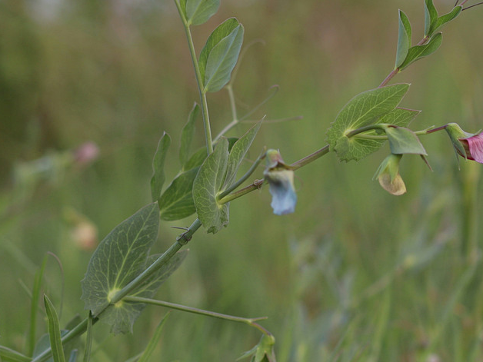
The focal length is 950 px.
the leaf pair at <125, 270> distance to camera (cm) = 28.9
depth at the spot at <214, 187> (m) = 0.269
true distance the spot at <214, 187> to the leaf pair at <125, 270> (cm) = 4.2
